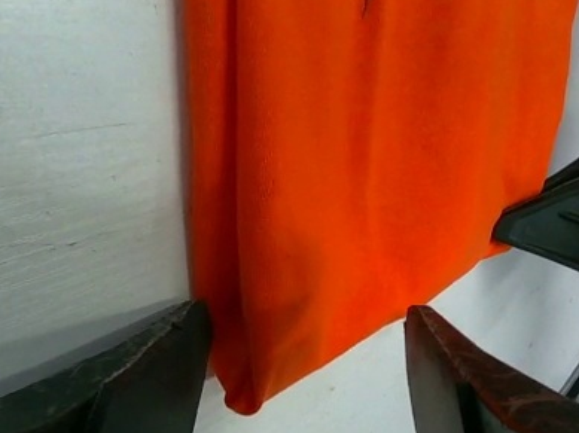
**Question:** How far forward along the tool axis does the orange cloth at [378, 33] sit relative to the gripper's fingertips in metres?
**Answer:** 0.071

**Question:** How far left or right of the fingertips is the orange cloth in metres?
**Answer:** 0.021 to the right

